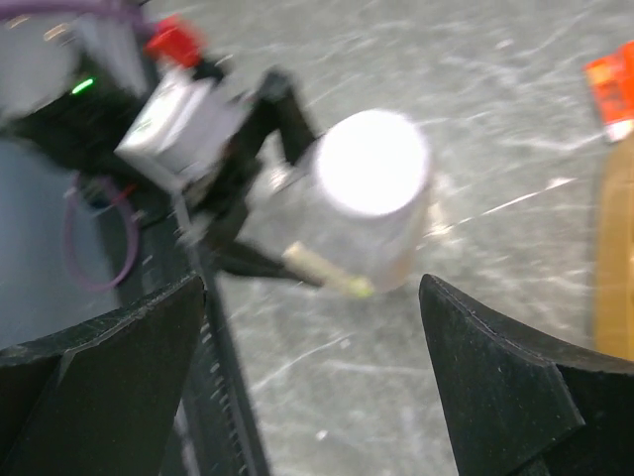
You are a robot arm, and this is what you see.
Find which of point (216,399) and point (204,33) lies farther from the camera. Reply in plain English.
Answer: Ranking point (216,399) and point (204,33) by depth, the farther comes out as point (204,33).
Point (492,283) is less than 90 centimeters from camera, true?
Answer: Yes.
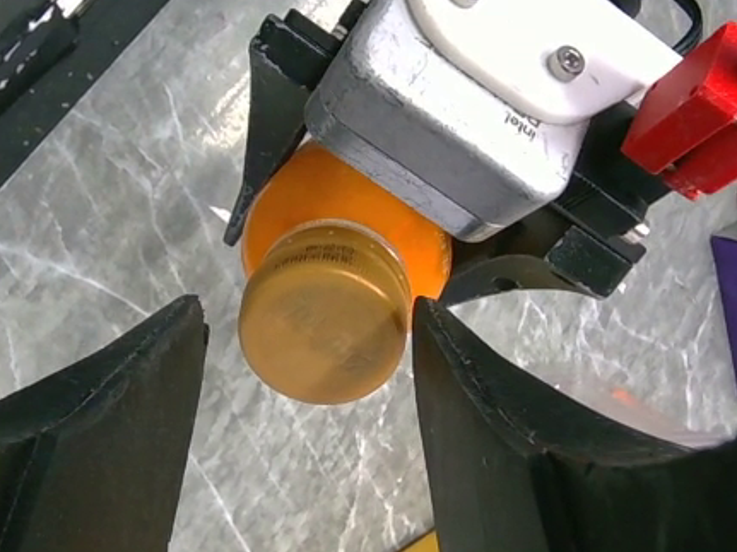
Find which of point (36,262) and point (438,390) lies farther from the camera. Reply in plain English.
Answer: Ranking point (36,262) and point (438,390) by depth, the farther comes out as point (36,262).
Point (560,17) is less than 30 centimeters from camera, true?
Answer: Yes.
